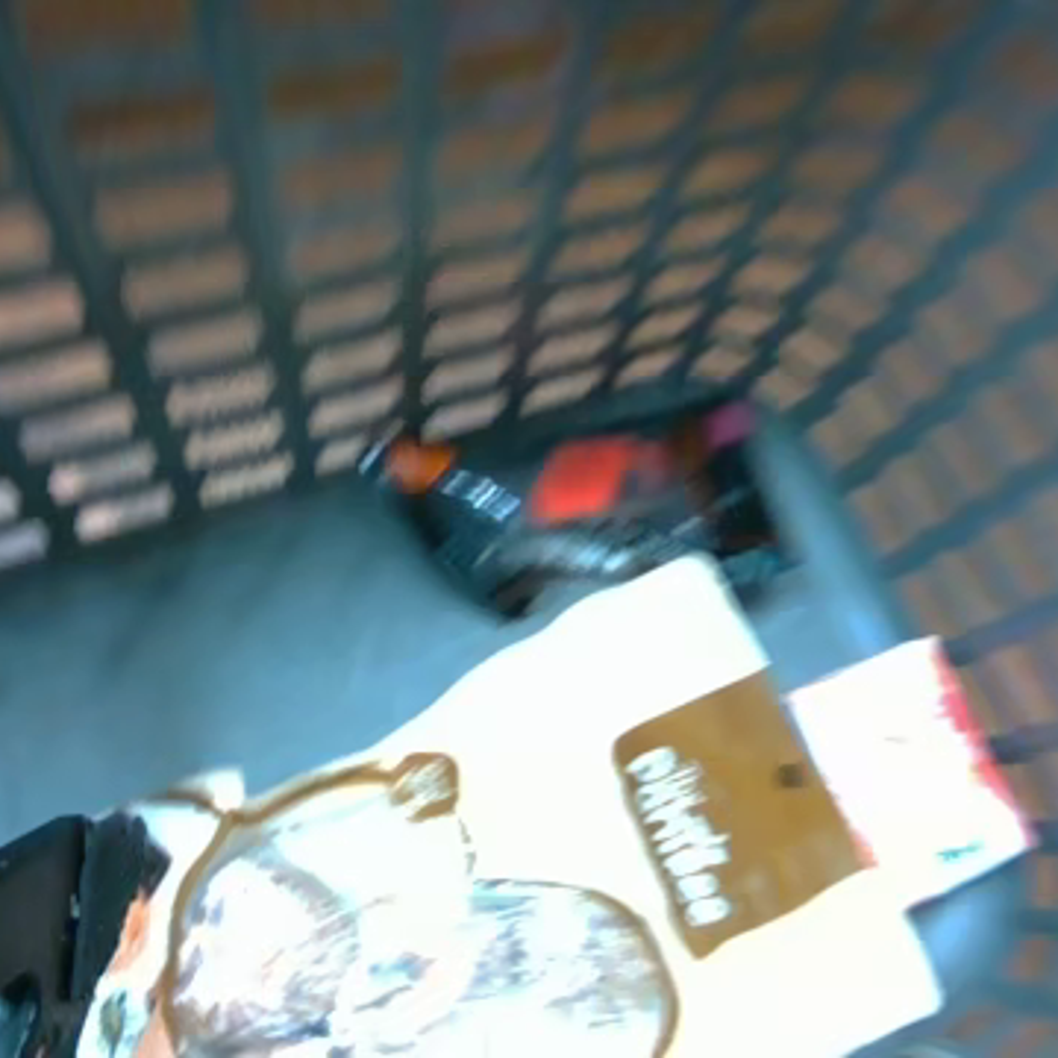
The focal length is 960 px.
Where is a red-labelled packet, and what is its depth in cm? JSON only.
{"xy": [880, 718], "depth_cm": 32.1}
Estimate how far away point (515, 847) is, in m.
0.27
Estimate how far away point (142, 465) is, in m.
0.26
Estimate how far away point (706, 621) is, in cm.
30.7
